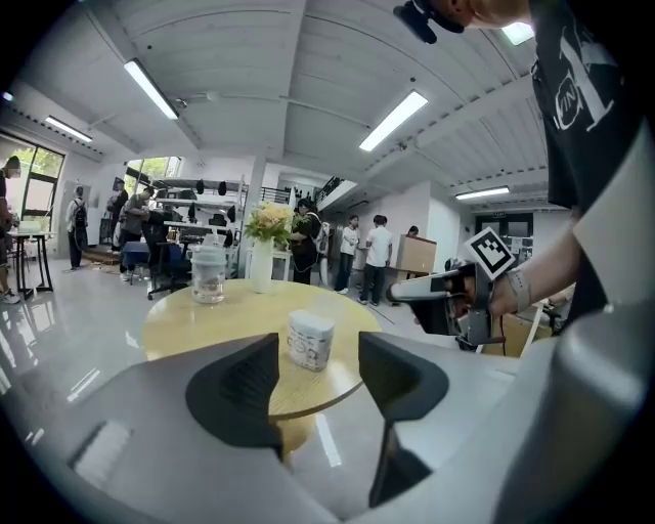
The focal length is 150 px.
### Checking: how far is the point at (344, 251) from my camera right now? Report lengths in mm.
3199 millimetres

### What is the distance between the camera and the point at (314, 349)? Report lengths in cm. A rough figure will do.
19 centimetres

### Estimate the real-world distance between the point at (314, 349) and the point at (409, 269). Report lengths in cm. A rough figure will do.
285 centimetres

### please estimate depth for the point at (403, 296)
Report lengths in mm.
199 millimetres

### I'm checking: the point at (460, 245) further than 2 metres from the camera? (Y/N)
Y

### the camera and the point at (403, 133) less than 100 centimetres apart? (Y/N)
N

